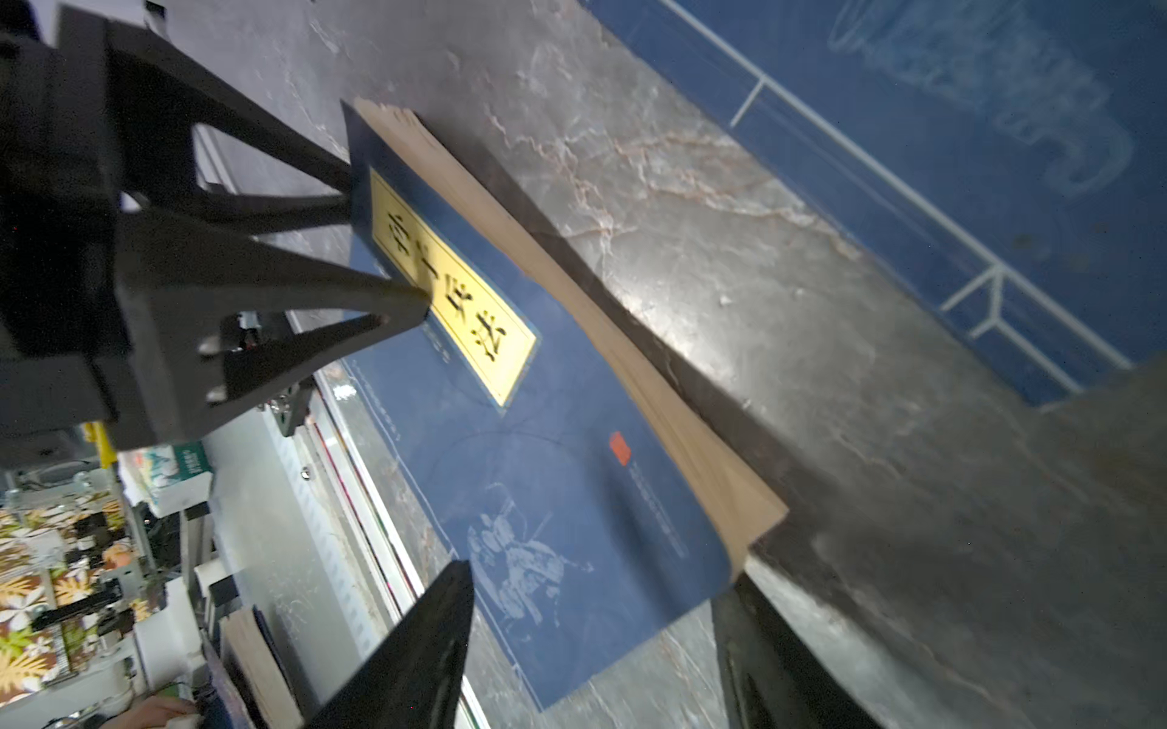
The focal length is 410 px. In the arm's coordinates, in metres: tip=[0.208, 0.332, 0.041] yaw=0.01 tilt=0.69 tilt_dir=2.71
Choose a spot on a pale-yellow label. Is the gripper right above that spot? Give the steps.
Pale-yellow label: pixel (492, 335)
Spot straight below the gripper: (632, 543)
Offset right in the image ≈ -0.052 m
Offset up in the image ≈ 0.049 m
Image right, in the arm's axes = (cos(yaw), sin(yaw)) = (cos(0.01), sin(0.01)) = (1.000, 0.010)
Image up, in the arm's axes = (-sin(yaw), cos(yaw)) = (-0.010, 1.000)
Move = offset right × image right + offset up × image up = -0.052 × (1.000, 0.010) + 0.049 × (-0.010, 1.000) = (-0.052, 0.048) m
New position = tip + move = (0.208, 0.332) + (-0.052, 0.048) = (0.156, 0.380) m
Distance to move = √((-0.052)² + 0.048²) = 0.071 m
Lined up (within 0.02 m)? 0.071 ≥ 0.02, so no
